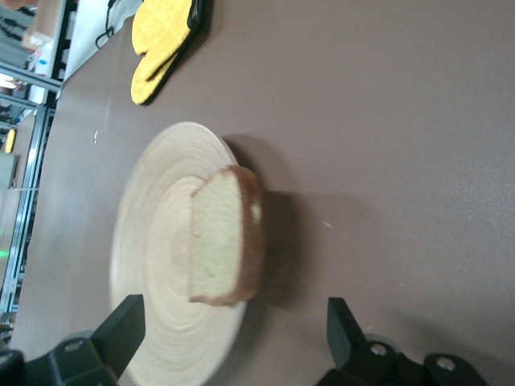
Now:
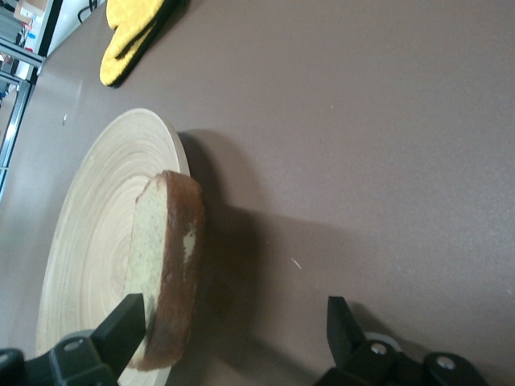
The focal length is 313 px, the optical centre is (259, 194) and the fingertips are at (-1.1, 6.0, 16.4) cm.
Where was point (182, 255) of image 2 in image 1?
[253, 219]
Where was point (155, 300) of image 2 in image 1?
[240, 250]
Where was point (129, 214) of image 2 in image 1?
[181, 208]
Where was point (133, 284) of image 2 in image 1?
[209, 252]
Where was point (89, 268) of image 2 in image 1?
[149, 258]
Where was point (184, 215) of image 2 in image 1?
[251, 193]
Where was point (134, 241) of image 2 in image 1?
[198, 223]
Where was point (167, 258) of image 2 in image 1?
[245, 221]
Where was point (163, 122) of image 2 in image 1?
[210, 130]
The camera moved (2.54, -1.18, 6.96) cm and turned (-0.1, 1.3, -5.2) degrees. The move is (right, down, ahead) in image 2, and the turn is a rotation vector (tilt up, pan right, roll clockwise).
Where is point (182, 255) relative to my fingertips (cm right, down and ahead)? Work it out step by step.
Match in image 1: (253, 219)
Lens distortion: small
With the camera's turn undone = (253, 219) rotated by (0.1, -1.3, 5.2) degrees = (244, 218)
Shift in x = 244 - 182 = 62 px
Pixels from centre = 244 - 259 = -15 px
Depth = (focal length * move right - pixels from centre * move ahead) / shift = (313 * 2.54 - (-15) * 6.96) / 62 = (795.02 - (-104.4)) / 62 = 899.42 / 62 = 14.5 cm
Right of the camera = (x - centre x) * depth / focal length = (182 - 259) * 14.5 / 313 = -3.6 cm
Down from the camera = (y - centre y) * depth / focal length = (255 - 194) * 14.5 / 313 = 2.8 cm
Offset = (right, down, depth) - fingertips = (-3.6, 2.8, 14.5) - (-1.1, 6.0, 16.4) = (-2.5, -3.2, -1.9) cm
Between the fingers? no
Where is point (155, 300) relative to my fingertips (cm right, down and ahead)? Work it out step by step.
Match in image 1: (240, 250)
Lens distortion: small
With the camera's turn undone = (240, 250) rotated by (0.1, -1.3, 5.2) degrees = (228, 247)
Shift in x = 228 - 155 = 73 px
Pixels from centre = 228 - 259 = -31 px
Depth = (focal length * move right - pixels from centre * move ahead) / shift = (313 * 2.54 - (-31) * 6.96) / 73 = (795.02 - (-215.76)) / 73 = 1010.78 / 73 = 13.8 cm
Right of the camera = (x - centre x) * depth / focal length = (155 - 259) * 13.8 / 313 = -4.6 cm
Down from the camera = (y - centre y) * depth / focal length = (300 - 194) * 13.8 / 313 = 4.7 cm
Offset = (right, down, depth) - fingertips = (-4.6, 4.7, 13.8) - (-1.1, 6.0, 16.4) = (-3.5, -1.3, -2.6) cm
Between the fingers? maybe
